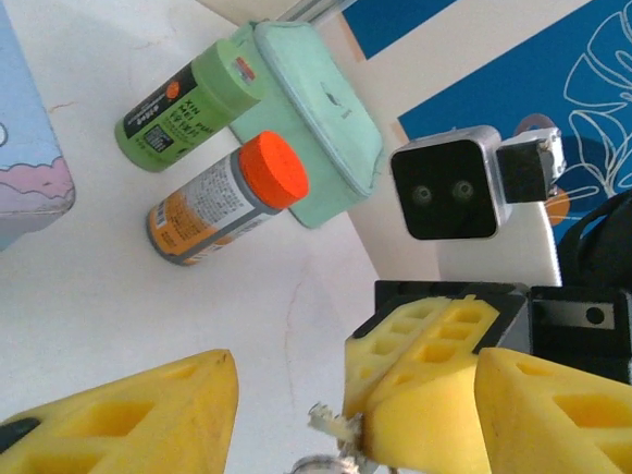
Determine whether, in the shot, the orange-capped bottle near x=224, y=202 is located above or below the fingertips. above
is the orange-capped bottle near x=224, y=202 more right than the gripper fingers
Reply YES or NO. NO
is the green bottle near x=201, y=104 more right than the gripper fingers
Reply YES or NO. NO
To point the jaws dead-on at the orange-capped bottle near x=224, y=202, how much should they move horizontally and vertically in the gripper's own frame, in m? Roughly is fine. 0.08 meters left, then 0.05 meters down
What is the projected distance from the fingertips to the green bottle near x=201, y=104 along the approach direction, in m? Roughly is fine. 0.23 meters
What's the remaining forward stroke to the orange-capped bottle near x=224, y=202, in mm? 180 millimeters
